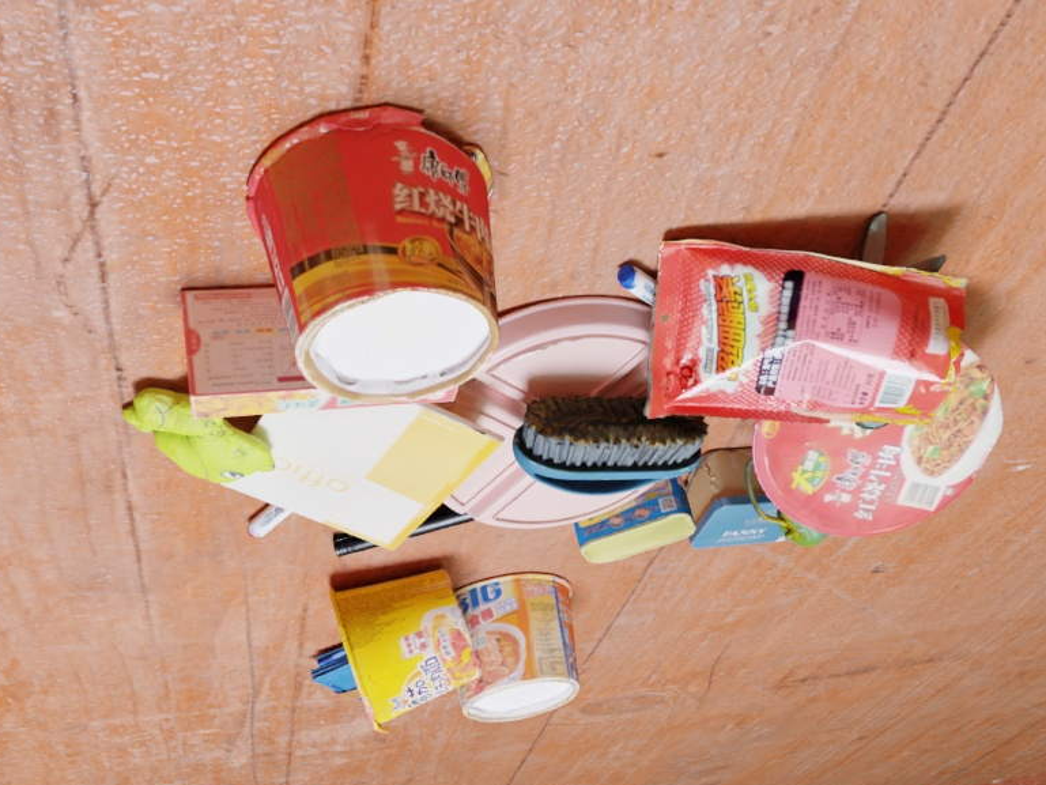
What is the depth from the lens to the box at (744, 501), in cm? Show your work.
Edges: (688, 537), (824, 537)
Real size parallel to the image plane ~ 12.4 cm
Size in pixels = 824 - 688 = 136 px
Focal length ~ 1250 px
Depth = focal length * real size / size in pixels = 1250 * 12.4 / 136 = 114.0 cm
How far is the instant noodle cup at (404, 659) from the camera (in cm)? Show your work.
Edges: (335, 590), (379, 730)
Real size parallel to the image plane ~ 13.8 cm
Size in pixels = sqrt((379 - 335)**2 + (730 - 590)**2) = 147 px
Depth = focal length * real size / size in pixels = 1250 * 13.8 / 147 = 117.3 cm
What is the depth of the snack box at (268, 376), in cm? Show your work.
Edges: (191, 409), (456, 389)
Real size parallel to the image plane ~ 16.2 cm
Size in pixels = sqrt((456 - 191)**2 + (409 - 389)**2) = 266 px
Depth = focal length * real size / size in pixels = 1250 * 16.2 / 266 = 76.1 cm
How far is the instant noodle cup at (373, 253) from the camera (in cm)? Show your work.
Edges: (371, 105), (371, 402)
Real size parallel to the image plane ~ 16.3 cm
Size in pixels = 402 - 105 = 297 px
Depth = focal length * real size / size in pixels = 1250 * 16.3 / 297 = 68.6 cm
